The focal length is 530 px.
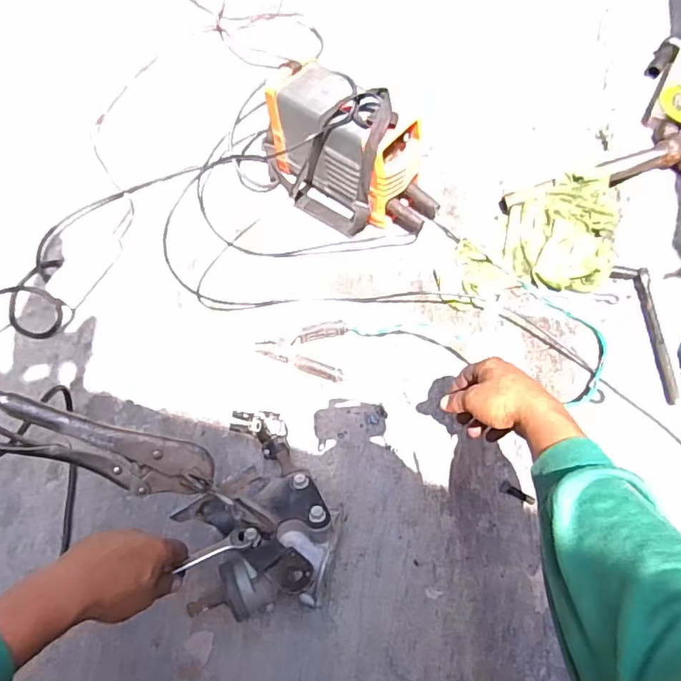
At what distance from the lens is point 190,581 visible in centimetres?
64.2

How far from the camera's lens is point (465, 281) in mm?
859

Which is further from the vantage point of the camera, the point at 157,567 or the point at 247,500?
the point at 247,500

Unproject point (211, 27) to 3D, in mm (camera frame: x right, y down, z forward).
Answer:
(-294, -706, 1327)

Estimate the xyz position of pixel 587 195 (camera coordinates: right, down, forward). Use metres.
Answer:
(0.409, -0.231, 0.898)

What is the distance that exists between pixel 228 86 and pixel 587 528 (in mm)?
1126

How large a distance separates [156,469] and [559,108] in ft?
3.433

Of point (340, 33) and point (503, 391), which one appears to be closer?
point (503, 391)

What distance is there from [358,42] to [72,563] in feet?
3.965

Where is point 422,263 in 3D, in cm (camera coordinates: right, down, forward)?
(13.9, -12.1, 90.0)

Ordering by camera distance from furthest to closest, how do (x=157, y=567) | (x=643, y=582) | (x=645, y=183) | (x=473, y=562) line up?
(x=645, y=183)
(x=473, y=562)
(x=157, y=567)
(x=643, y=582)

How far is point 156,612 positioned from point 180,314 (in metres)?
0.455

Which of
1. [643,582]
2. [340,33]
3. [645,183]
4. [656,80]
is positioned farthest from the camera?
[340,33]

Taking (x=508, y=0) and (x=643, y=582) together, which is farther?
(x=508, y=0)

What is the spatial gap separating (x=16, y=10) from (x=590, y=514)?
180.0 cm

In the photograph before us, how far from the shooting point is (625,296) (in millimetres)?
842

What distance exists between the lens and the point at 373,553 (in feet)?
2.137

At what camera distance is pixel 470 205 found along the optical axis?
97.4cm

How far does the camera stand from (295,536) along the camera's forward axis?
58.0 cm

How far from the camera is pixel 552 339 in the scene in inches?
31.83

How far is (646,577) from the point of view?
0.304 metres

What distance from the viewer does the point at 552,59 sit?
1.207 meters

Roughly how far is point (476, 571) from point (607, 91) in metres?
0.977
